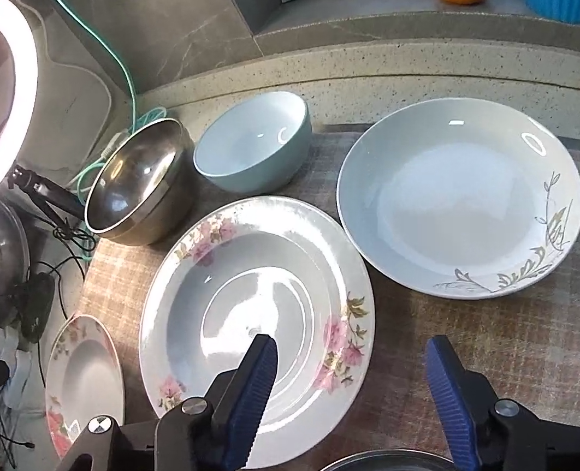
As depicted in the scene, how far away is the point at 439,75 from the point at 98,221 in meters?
0.431

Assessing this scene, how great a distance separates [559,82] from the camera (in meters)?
0.272

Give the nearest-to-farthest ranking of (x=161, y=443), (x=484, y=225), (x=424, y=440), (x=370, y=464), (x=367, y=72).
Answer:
(x=161, y=443), (x=370, y=464), (x=424, y=440), (x=484, y=225), (x=367, y=72)

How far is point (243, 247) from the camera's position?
0.275 metres

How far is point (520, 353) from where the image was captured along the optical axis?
164mm

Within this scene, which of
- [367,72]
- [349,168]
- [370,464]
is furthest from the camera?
[367,72]

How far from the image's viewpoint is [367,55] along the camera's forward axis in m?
0.371

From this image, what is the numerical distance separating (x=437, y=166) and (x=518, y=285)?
0.128 metres

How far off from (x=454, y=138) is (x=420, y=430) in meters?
0.229

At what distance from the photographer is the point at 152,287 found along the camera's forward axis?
288 millimetres

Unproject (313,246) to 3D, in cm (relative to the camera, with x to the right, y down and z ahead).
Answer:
(1.7, 0.8, 23.7)

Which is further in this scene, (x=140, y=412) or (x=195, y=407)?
(x=140, y=412)

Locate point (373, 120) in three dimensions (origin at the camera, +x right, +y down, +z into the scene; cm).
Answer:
(9.0, -13.1, 35.6)

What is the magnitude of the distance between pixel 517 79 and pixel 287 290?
14.00 inches

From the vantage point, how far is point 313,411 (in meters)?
0.185

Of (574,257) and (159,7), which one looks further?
(159,7)

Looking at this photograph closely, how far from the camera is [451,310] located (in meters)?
0.196

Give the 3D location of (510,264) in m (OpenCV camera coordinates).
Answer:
(0.143, 0.018, 0.186)

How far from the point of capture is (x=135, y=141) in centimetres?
36.7

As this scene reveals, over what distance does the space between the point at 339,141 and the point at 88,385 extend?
381mm

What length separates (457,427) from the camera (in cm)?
6.9
